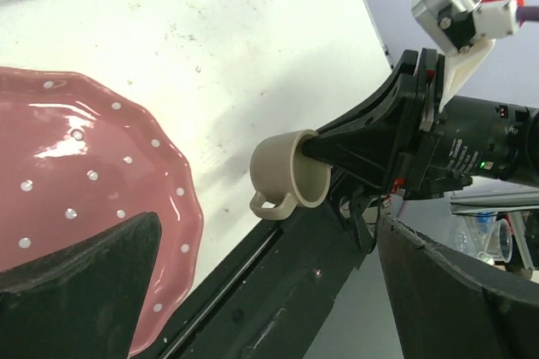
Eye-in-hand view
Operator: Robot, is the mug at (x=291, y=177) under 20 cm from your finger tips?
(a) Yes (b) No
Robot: a
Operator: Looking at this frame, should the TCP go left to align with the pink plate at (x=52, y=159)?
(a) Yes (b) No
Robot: a
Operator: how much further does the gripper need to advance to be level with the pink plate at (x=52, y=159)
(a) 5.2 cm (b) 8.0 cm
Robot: b
